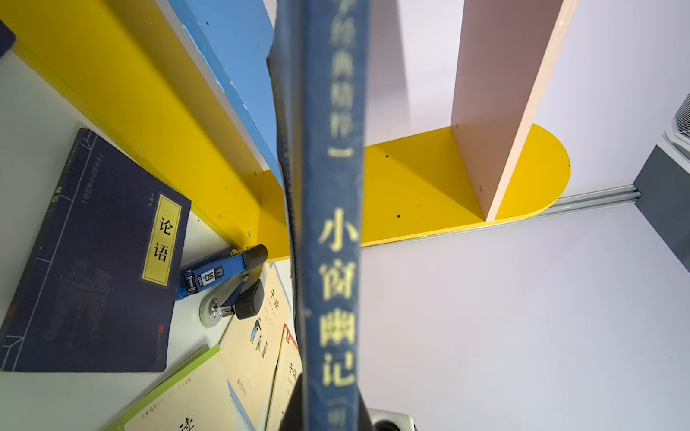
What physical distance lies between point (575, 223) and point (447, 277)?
378 millimetres

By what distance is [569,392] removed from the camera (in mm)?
662

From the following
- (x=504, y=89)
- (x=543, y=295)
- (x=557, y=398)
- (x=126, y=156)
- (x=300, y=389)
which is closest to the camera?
(x=300, y=389)

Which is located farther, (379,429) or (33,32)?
(33,32)

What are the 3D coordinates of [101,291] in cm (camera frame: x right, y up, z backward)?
(-21.5, -6.2, -23.8)

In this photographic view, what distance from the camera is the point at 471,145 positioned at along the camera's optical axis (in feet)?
1.524

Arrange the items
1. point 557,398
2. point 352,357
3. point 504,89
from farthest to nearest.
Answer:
point 557,398
point 504,89
point 352,357

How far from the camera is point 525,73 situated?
0.285m

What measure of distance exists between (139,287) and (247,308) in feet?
0.460

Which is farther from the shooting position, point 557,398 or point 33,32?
point 557,398

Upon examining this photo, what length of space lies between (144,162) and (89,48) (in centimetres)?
10.7

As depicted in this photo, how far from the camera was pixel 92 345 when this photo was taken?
22.2 cm

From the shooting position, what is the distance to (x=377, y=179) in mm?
550

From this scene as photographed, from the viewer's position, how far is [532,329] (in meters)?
0.739

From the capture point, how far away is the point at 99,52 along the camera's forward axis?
27.0 centimetres

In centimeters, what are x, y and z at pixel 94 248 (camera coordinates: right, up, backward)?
(-22.1, -2.7, -23.8)

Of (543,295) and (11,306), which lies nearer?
(11,306)

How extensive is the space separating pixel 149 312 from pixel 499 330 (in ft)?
2.530

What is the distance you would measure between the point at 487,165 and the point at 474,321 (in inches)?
19.64

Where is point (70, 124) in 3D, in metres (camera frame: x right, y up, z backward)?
(-0.246, 0.076, -0.243)

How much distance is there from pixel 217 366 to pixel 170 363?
0.288 ft

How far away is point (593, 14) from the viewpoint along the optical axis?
53.6 cm

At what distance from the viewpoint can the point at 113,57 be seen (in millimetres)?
285
